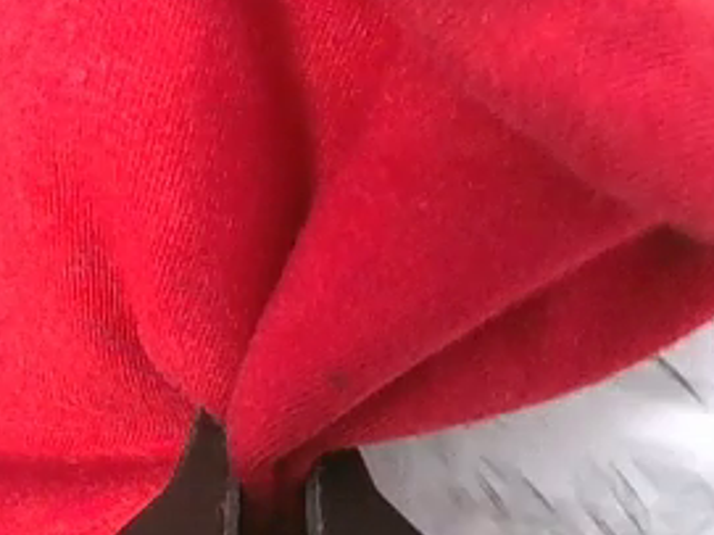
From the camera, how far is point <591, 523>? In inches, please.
About 5.5 in
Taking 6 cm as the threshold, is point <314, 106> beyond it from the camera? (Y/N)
Y
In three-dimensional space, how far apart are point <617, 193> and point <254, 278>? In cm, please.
About 5.0 cm
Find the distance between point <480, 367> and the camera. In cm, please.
About 12.3 cm
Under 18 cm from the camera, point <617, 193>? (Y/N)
Y
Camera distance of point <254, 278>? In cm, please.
About 13.6 cm
